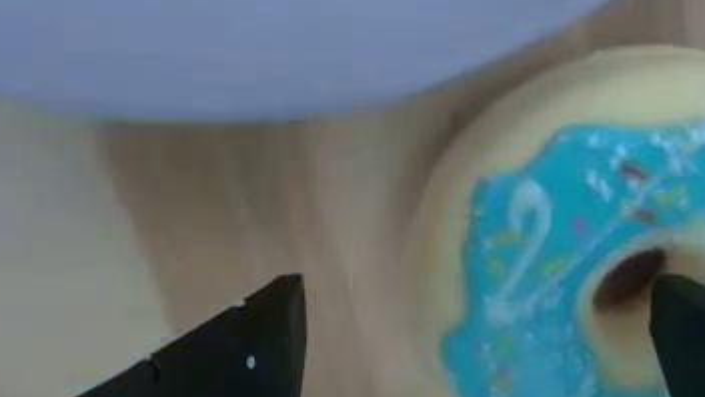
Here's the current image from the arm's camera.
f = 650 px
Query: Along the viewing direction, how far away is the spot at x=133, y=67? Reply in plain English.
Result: Looks like 95 mm.
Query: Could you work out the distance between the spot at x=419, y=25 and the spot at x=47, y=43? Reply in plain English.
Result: About 52 mm apart.
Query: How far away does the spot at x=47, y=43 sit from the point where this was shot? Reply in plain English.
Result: Roughly 94 mm.
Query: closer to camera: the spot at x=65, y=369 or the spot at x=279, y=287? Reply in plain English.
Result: It's the spot at x=279, y=287.
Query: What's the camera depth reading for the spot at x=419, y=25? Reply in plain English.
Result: About 92 mm.
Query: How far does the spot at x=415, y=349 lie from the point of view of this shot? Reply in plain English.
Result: Roughly 136 mm from the viewpoint.
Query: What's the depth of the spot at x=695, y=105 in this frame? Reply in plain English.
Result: 93 mm from the camera.
